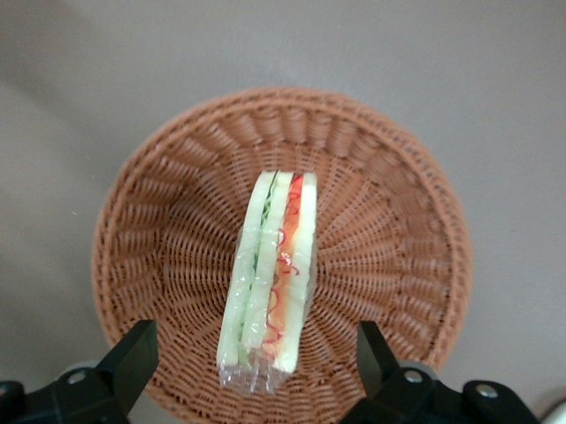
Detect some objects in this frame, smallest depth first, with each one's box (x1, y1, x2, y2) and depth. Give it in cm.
wrapped sandwich: [217, 171, 317, 391]; 21.2 cm
brown wicker basket: [92, 87, 470, 423]; 30.4 cm

